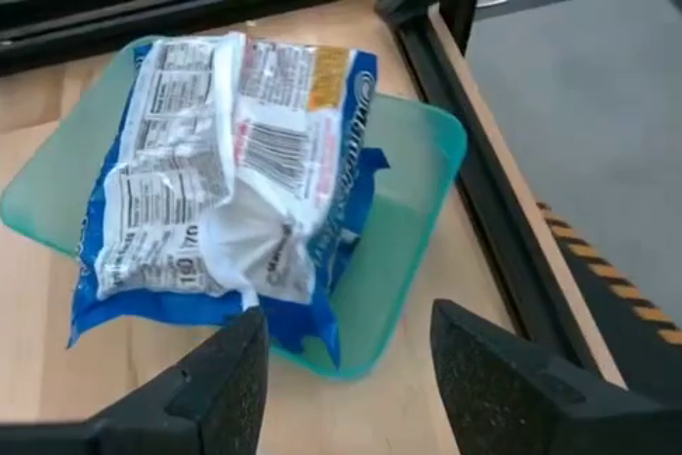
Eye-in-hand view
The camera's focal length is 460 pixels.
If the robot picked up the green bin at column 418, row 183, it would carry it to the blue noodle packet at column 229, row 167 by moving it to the left in the frame.
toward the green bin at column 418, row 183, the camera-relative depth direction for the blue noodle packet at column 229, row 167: farther
